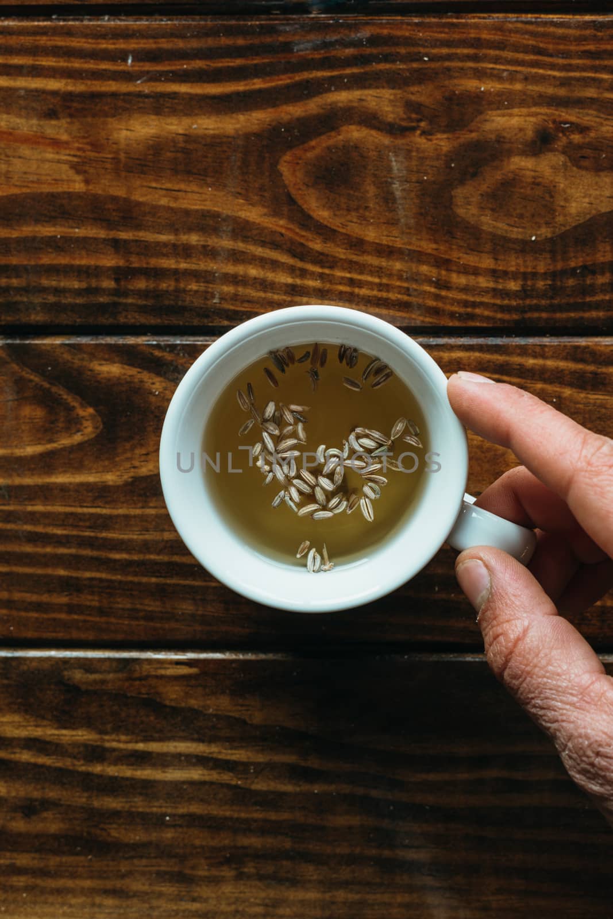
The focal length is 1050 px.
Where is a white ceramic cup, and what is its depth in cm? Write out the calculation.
Pixel: (378, 563)
Edge pixels: (171, 405), (529, 554)
Size in the image = sqrt((529 - 171)^2 + (554 - 405)^2) = 388 px
Physical size ≈ 10.9 cm
Distance from the camera = focal length * physical size / size in the image = 1050 * 10.9 / 388 = 29.5 cm
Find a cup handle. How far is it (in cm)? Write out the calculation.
Pixel: (491, 532)
Edge pixels: (456, 520), (534, 547)
Size in the image = sqrt((534 - 456)^2 + (547 - 520)^2) = 83 px
Physical size ≈ 2.3 cm
Distance from the camera = focal length * physical size / size in the image = 1050 * 2.3 / 83 = 29.1 cm
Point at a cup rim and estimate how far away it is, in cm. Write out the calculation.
Pixel: (258, 329)
Edge pixels: (234, 329), (393, 588)
Size in the image = sqrt((393 - 234)^2 + (588 - 329)^2) = 304 px
Physical size ≈ 8.4 cm
Distance from the camera = focal length * physical size / size in the image = 1050 * 8.4 / 304 = 29.0 cm
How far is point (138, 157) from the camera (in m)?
0.33
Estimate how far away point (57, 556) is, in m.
0.34
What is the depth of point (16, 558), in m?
0.34
